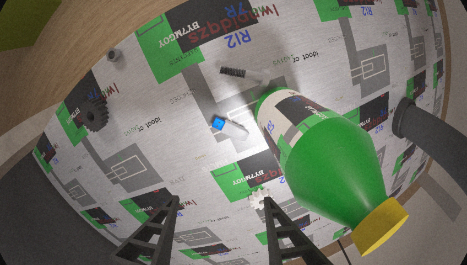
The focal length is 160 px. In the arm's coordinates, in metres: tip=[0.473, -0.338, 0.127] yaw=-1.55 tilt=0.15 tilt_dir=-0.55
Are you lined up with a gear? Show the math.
Gear: pixel (259, 197)
Spot straight below the gripper: (219, 140)
Gap right in the picture: about 0.056 m
Gap up in the picture: about -0.095 m
Picture right, in the arm's axes = (cos(yaw), sin(yaw)) = (cos(-1.55), sin(-1.55)) = (0.021, -1.000)
Picture up, in the arm's axes = (-sin(yaw), cos(yaw)) = (1.000, 0.021)
Move = gap right * picture right + gap up * picture up = 0.056 * (0.021, -1.000) + (-0.095) * (1.000, 0.021) = (-0.094, -0.058) m
Target = tip + move = (0.473, -0.338) + (-0.094, -0.058) = (0.379, -0.396) m
Length of the move = sqrt((-0.094)^2 + (-0.058)^2) = 0.110 m
Lined up (within 0.02 m)? 0.110 >= 0.02, so no
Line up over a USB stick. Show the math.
USB stick: pixel (231, 129)
Spot straight below the gripper: (219, 140)
Gap right in the picture: about 0.014 m
Gap up in the picture: about 0.020 m
Picture right, in the arm's axes = (cos(yaw), sin(yaw)) = (cos(-1.55), sin(-1.55)) = (0.021, -1.000)
Picture up, in the arm's axes = (-sin(yaw), cos(yaw)) = (1.000, 0.021)
Move = gap right * picture right + gap up * picture up = 0.014 * (0.021, -1.000) + 0.020 * (1.000, 0.021) = (0.020, -0.014) m
Target = tip + move = (0.473, -0.338) + (0.020, -0.014) = (0.493, -0.352) m
Length of the move = sqrt(0.020^2 + (-0.014)^2) = 0.024 m
Lined up already (within 0.02 m)? 0.024 >= 0.02, so no
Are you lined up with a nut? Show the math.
Nut: pixel (110, 54)
Spot straight below the gripper: (219, 140)
Gap right in the picture: about -0.128 m
Gap up in the picture: about 0.120 m
Picture right, in the arm's axes = (cos(yaw), sin(yaw)) = (cos(-1.55), sin(-1.55)) = (0.021, -1.000)
Picture up, in the arm's axes = (-sin(yaw), cos(yaw)) = (1.000, 0.021)
Move = gap right * picture right + gap up * picture up = -0.128 * (0.021, -1.000) + 0.120 * (1.000, 0.021) = (0.117, 0.131) m
Target = tip + move = (0.473, -0.338) + (0.117, 0.131) = (0.590, -0.207) m
Length of the move = sqrt(0.117^2 + 0.131^2) = 0.176 m
Lined up (within 0.02 m)? 0.176 >= 0.02, so no
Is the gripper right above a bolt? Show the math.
Bolt: pixel (248, 74)
Spot straight below the gripper: (219, 140)
Gap right in the picture: about 0.032 m
Gap up in the picture: about 0.081 m
Picture right, in the arm's axes = (cos(yaw), sin(yaw)) = (cos(-1.55), sin(-1.55)) = (0.021, -1.000)
Picture up, in the arm's axes = (-sin(yaw), cos(yaw)) = (1.000, 0.021)
Move = gap right * picture right + gap up * picture up = 0.032 * (0.021, -1.000) + 0.081 * (1.000, 0.021) = (0.082, -0.030) m
Target = tip + move = (0.473, -0.338) + (0.082, -0.030) = (0.555, -0.368) m
Length of the move = sqrt(0.082^2 + (-0.030)^2) = 0.087 m
Lined up (within 0.02 m)? 0.087 >= 0.02, so no
